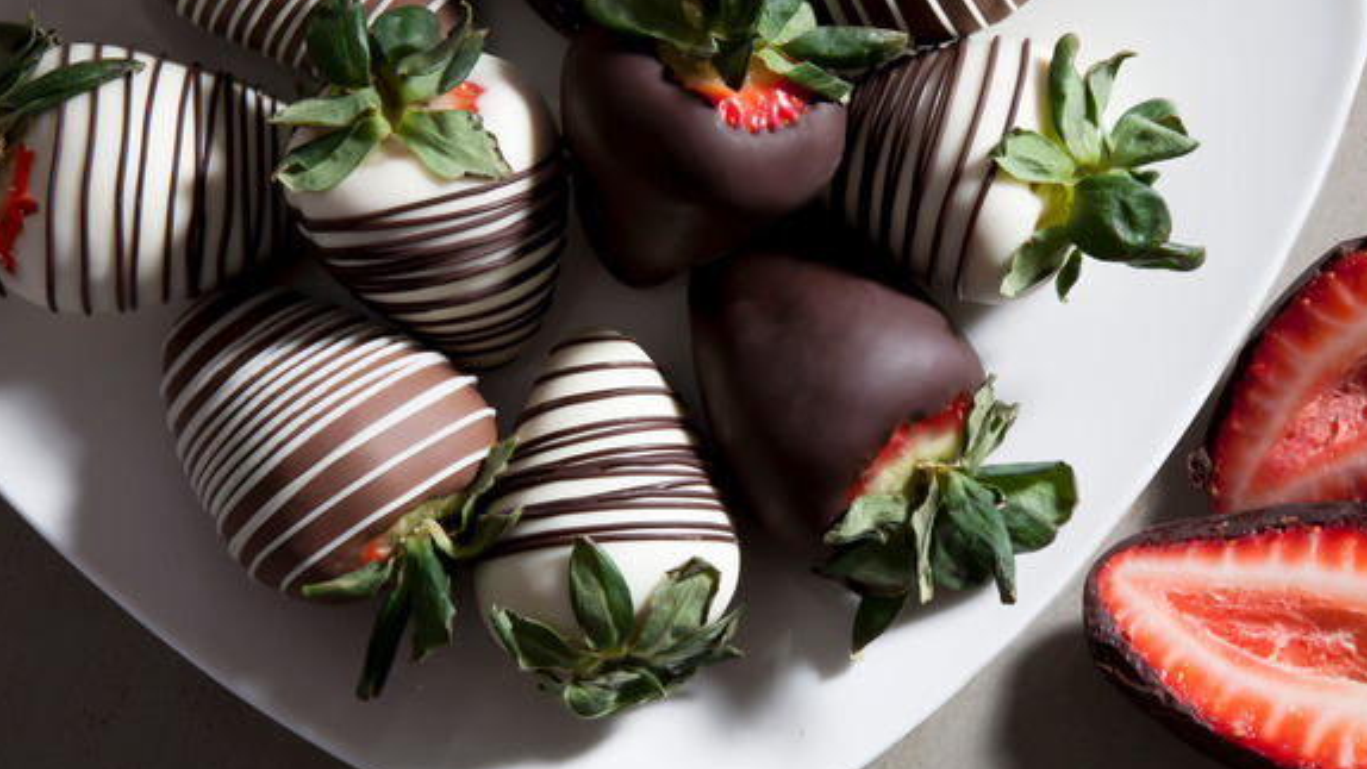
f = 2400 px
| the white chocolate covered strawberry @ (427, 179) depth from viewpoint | 27 cm |
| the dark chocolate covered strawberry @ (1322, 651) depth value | 31 cm |
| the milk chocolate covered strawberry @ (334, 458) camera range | 27 cm |
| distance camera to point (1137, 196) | 27 cm |
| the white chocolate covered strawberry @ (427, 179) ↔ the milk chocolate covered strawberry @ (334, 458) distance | 3 cm |
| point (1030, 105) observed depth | 28 cm |
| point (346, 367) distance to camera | 28 cm |
